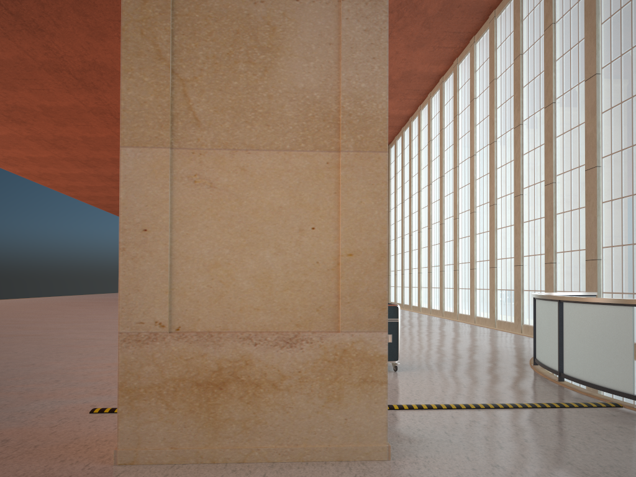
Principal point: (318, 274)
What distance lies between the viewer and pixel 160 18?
6.18 meters

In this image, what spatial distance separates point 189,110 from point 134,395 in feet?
10.7

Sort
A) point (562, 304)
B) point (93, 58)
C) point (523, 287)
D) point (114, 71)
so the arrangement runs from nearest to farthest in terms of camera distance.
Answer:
point (562, 304)
point (523, 287)
point (93, 58)
point (114, 71)

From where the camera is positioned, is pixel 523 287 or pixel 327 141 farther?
pixel 523 287

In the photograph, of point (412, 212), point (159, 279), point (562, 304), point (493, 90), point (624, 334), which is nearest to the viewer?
point (159, 279)

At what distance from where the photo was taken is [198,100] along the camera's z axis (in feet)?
20.4

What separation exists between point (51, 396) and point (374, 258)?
6736 mm

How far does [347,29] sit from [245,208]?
2.37 m

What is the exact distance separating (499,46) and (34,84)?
112 feet

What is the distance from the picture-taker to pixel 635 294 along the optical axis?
18.6 m

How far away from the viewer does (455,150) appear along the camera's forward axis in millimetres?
37462

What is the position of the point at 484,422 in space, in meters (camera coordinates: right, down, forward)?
(2.42, 2.15, 7.96)

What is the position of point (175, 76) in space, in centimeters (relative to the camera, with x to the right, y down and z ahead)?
(-161, -224, 621)

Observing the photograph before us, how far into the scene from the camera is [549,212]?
2429 centimetres

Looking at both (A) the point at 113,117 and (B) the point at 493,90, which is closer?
(B) the point at 493,90

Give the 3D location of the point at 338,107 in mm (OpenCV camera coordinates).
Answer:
(240, -1920, 6328)

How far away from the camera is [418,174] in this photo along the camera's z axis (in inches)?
1868

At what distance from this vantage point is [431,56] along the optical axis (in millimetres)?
37087

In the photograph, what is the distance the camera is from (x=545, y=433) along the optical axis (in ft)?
24.3

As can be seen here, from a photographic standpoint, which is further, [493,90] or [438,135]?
[438,135]

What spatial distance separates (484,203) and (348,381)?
28.5 metres

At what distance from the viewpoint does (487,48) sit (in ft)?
105

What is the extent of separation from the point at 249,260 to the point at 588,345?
7099 mm
